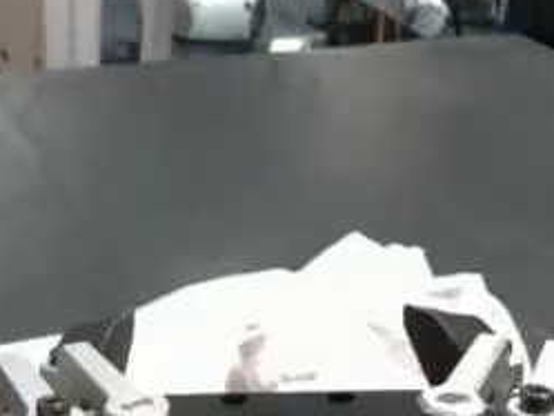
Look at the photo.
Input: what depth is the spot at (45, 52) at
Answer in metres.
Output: about 1.321 metres
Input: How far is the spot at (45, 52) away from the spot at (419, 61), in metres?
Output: about 0.806 metres
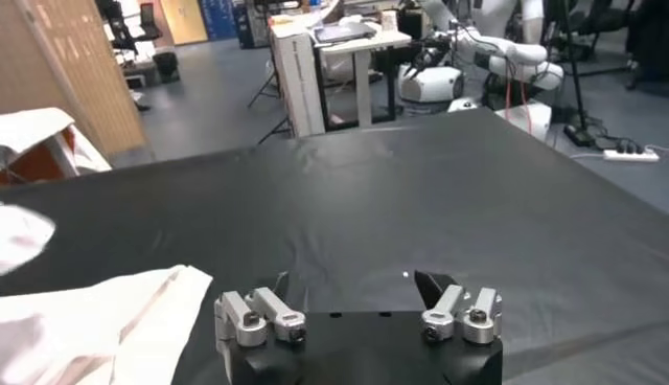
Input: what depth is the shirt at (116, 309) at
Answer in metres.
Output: about 0.349 metres
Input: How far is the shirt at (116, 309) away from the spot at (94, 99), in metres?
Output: about 2.340 metres
